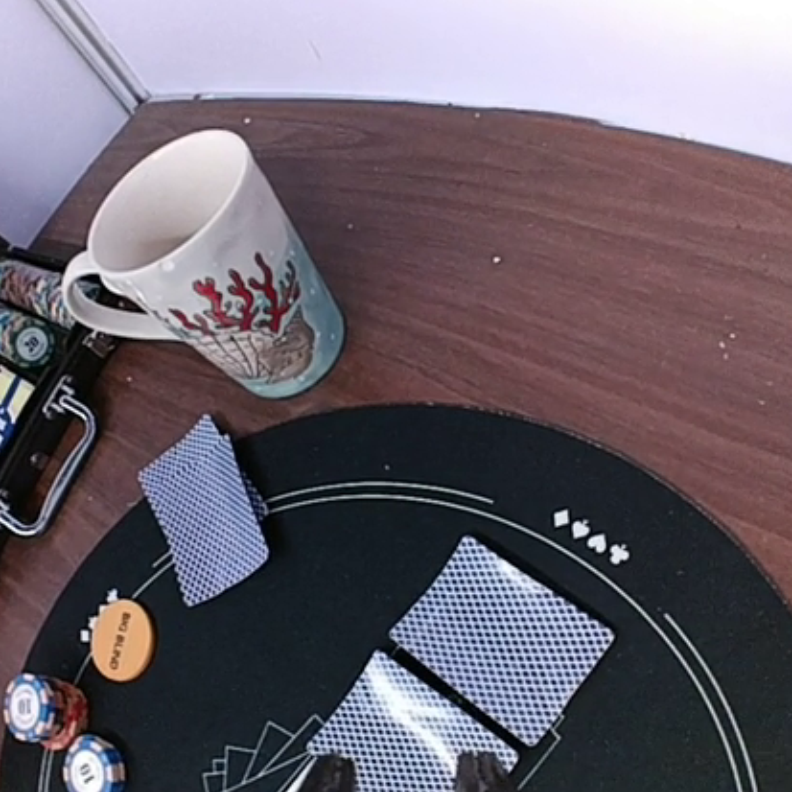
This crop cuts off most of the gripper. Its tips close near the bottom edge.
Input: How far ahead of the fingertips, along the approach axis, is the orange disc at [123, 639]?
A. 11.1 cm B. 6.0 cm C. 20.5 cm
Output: C. 20.5 cm
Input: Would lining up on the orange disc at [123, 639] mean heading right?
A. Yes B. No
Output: B. No
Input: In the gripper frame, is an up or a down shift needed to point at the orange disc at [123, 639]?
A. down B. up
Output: A. down
